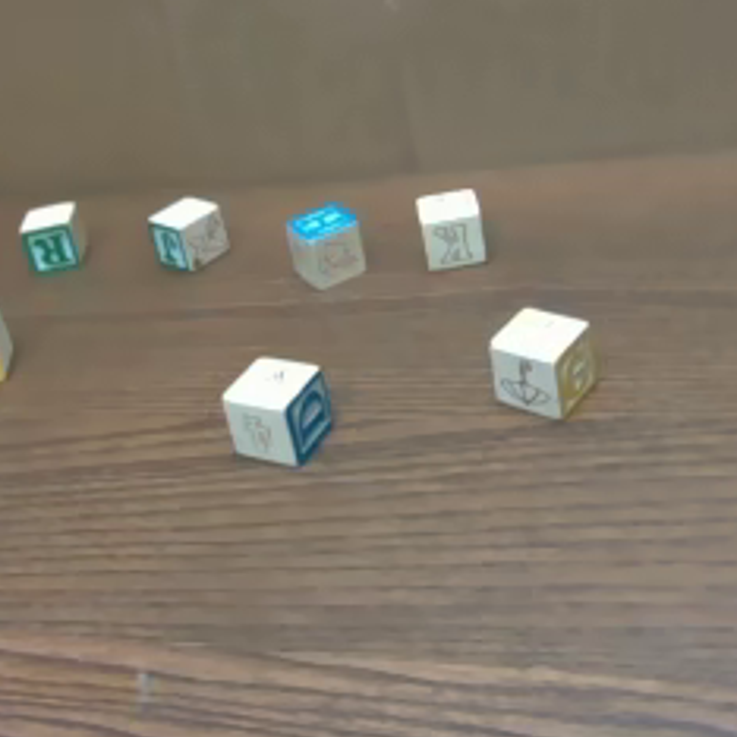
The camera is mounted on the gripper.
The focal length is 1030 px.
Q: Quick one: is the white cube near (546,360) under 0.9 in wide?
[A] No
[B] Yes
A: A
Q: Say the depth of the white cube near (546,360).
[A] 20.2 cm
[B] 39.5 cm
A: B
